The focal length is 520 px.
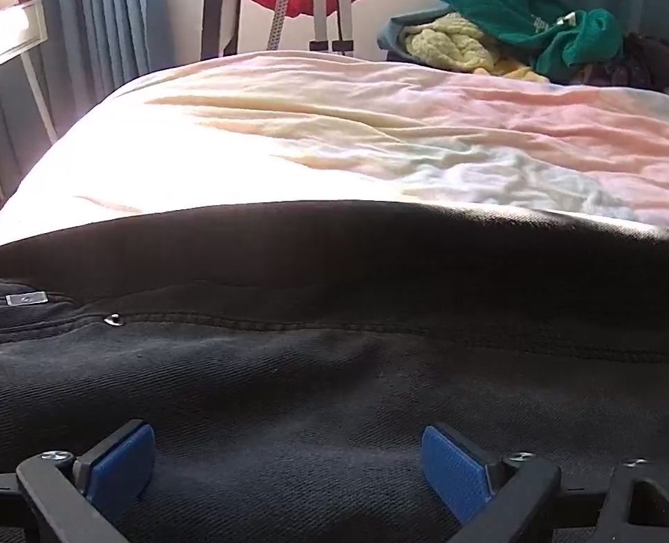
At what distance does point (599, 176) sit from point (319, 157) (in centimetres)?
27.9

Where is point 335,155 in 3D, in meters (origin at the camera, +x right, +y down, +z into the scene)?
(0.001, -0.103, 0.458)

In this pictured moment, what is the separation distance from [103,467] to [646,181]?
1.781 feet

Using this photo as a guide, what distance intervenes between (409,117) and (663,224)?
27.9 cm

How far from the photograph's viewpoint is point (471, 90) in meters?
0.596

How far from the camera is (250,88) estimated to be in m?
0.545

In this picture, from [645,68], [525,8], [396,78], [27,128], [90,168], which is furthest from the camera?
[27,128]

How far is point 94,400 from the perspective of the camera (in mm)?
153

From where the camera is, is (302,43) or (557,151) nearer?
(557,151)

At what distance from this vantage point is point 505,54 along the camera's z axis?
1389 mm

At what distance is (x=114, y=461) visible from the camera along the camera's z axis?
4.13 inches

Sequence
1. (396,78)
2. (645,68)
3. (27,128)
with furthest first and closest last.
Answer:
(27,128) → (645,68) → (396,78)

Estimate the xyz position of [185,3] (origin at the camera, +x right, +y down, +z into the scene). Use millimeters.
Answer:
(-495, -936, 1583)

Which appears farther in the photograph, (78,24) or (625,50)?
(78,24)

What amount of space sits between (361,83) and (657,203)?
0.349 m

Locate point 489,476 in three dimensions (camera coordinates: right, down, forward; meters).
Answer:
(0.033, 0.043, 0.101)

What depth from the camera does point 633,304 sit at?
20.7 centimetres

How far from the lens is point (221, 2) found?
3.010 ft

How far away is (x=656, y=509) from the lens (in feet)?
0.252

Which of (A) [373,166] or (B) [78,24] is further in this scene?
(B) [78,24]

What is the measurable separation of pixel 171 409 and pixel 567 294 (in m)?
0.163

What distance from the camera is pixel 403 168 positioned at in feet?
1.487

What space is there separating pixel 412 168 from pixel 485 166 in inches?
2.74
